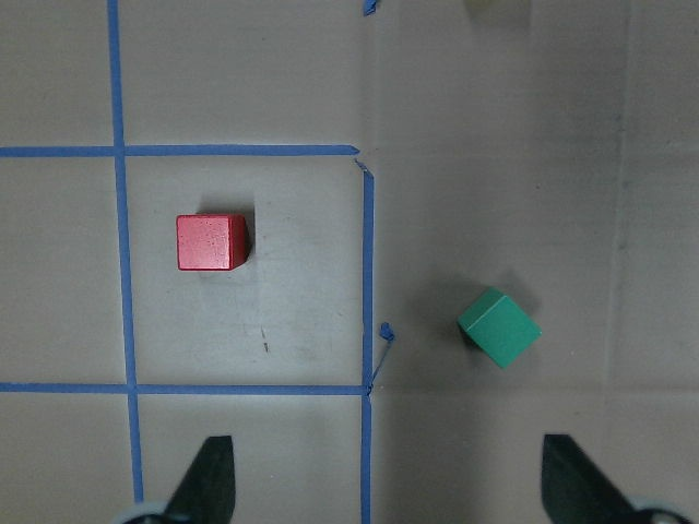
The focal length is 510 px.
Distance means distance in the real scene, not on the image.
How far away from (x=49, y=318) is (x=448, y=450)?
1.385 feet

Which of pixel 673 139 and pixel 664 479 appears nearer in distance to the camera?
pixel 673 139

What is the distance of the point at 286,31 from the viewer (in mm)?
468

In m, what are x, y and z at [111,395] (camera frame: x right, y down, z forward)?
(-0.244, 0.134, 0.514)

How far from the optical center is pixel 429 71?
1.541ft

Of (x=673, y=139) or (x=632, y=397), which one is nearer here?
(x=673, y=139)

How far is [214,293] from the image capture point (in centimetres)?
50.0

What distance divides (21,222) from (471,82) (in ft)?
1.487

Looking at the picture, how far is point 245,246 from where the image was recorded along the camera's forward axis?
1.601ft

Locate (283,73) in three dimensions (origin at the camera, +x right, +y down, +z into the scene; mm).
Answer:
(-64, -178, 472)

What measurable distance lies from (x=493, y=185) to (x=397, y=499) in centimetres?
33.2

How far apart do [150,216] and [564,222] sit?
0.399 metres

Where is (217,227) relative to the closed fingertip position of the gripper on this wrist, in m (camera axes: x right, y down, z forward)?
(-0.130, -0.089, 0.283)

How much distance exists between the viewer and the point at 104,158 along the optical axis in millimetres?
485

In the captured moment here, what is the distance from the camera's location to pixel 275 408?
512 millimetres

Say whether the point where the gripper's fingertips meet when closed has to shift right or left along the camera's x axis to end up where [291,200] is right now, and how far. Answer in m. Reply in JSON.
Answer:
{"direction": "left", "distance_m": 0.071}

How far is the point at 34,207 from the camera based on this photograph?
49.2 cm

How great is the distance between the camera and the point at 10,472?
52.7 centimetres

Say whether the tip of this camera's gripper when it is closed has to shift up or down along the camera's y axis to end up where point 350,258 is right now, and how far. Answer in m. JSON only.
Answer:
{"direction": "up", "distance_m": 0.063}

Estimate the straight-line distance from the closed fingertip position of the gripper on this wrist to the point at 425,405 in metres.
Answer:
0.364

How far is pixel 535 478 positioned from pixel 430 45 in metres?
0.439

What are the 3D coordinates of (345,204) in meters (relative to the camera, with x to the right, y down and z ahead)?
(-0.006, -0.057, 0.486)

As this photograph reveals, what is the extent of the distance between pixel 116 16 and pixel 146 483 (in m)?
0.461

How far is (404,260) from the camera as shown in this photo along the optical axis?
0.491 metres
